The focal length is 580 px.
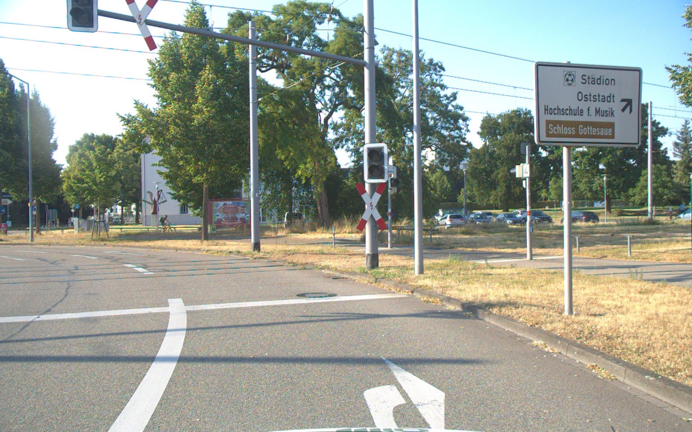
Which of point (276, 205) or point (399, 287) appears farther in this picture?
point (276, 205)

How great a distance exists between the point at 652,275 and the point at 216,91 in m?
19.9

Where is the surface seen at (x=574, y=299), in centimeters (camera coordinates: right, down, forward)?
(363, 135, 947)

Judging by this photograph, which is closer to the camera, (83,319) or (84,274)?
(83,319)

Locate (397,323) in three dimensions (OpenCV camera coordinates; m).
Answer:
(0.64, 1.48, 8.09)

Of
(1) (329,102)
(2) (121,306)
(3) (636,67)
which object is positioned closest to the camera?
(3) (636,67)

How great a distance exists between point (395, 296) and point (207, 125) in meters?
17.4

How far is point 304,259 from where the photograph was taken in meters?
19.3

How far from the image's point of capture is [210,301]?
10.4m

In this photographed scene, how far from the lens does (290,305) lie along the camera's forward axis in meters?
9.88

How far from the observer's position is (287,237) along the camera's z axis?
34599 mm

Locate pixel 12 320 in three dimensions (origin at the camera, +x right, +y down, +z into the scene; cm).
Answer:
(-503, 152, 863)

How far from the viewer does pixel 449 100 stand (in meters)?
43.7

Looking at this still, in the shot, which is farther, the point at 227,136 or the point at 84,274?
the point at 227,136

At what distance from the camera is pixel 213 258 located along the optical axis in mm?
21321

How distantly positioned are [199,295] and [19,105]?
3540cm

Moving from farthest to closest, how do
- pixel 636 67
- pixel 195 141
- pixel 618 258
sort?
pixel 195 141, pixel 618 258, pixel 636 67

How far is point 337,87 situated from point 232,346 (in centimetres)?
2677

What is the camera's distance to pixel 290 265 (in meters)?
18.0

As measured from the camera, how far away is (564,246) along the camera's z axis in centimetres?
2522

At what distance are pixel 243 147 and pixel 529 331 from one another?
23.1m

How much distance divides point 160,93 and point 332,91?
10710 mm

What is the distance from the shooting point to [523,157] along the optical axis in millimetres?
18663
